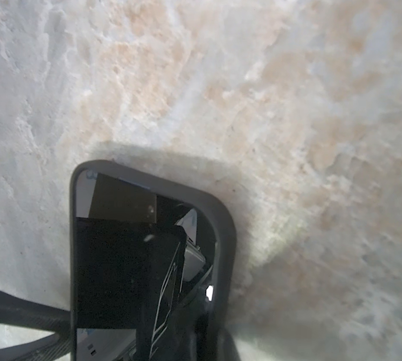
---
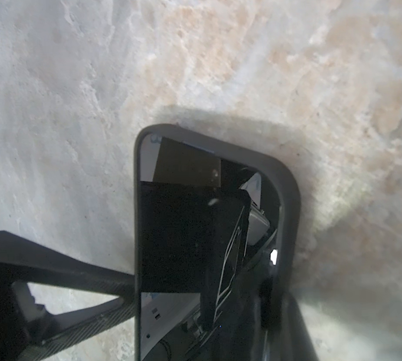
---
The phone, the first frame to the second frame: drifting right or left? Right.
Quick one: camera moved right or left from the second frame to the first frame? Right.
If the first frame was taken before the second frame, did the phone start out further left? Yes.
